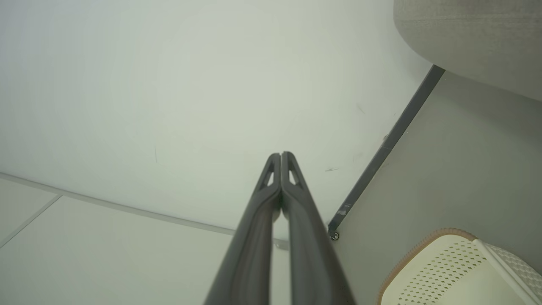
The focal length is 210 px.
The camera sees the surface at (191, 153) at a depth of 0.805 meters.
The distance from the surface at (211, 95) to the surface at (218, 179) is 0.348 meters.
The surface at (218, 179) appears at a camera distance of 0.882 meters.
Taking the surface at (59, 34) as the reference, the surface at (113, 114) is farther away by 0.161 meters.
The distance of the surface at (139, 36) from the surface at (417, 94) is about 0.864 meters.
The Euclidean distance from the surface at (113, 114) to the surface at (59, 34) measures 0.250 meters.
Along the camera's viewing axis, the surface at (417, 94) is 0.673 meters out.
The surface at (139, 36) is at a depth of 0.572 meters.
